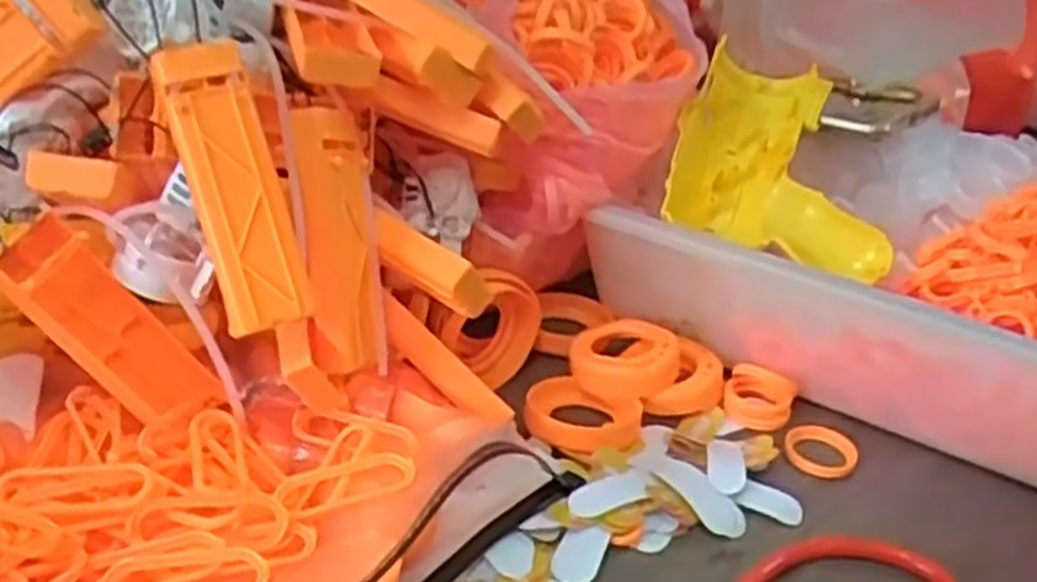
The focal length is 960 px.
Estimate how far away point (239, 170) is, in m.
0.359
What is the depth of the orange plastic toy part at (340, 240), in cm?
41.1
